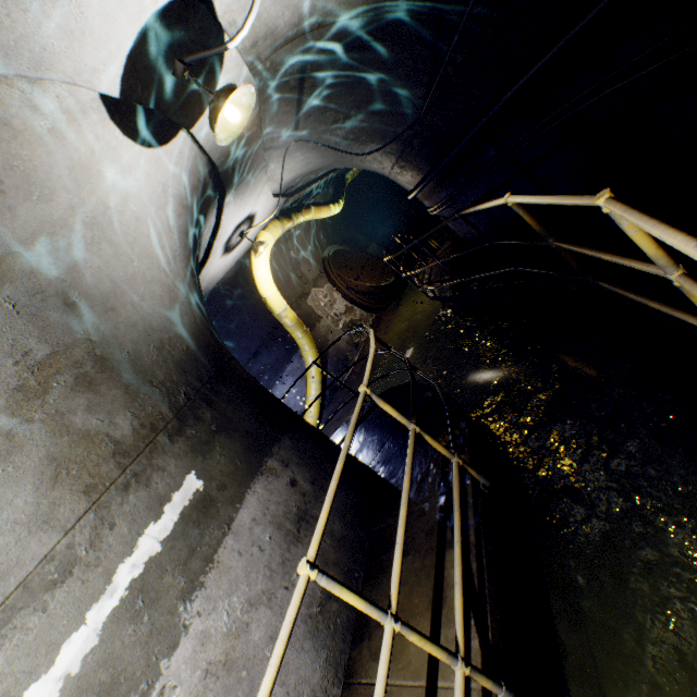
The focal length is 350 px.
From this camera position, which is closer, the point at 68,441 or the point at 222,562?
the point at 68,441

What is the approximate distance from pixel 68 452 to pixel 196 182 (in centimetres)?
306

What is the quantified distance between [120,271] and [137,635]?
8.29 ft

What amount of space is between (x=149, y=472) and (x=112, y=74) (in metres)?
2.67

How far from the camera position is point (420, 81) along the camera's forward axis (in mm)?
4285

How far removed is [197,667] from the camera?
87.3 inches

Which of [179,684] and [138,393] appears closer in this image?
[179,684]

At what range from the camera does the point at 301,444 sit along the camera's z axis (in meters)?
3.77

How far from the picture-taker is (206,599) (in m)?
2.43

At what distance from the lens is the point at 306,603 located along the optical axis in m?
2.82

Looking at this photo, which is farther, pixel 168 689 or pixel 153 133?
pixel 153 133

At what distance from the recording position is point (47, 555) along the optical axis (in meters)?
2.03

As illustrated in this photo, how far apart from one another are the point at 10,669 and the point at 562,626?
3.34 metres

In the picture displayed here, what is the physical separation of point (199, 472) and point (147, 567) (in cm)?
72

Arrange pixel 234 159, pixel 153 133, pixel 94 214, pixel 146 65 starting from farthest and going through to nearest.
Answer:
pixel 234 159 → pixel 153 133 → pixel 94 214 → pixel 146 65

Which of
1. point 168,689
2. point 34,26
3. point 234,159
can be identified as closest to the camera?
point 34,26

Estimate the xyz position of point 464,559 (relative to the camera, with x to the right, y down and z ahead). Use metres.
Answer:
(0.82, 1.48, 2.46)

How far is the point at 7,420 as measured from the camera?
80.7 inches

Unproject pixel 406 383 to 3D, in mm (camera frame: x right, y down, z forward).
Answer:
(899, 546, 5375)

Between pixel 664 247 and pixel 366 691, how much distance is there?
401cm

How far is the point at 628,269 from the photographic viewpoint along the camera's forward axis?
2.96m

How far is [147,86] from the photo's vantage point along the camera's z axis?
8.05 feet

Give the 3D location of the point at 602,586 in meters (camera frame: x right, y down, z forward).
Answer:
(1.87, 1.75, 2.56)
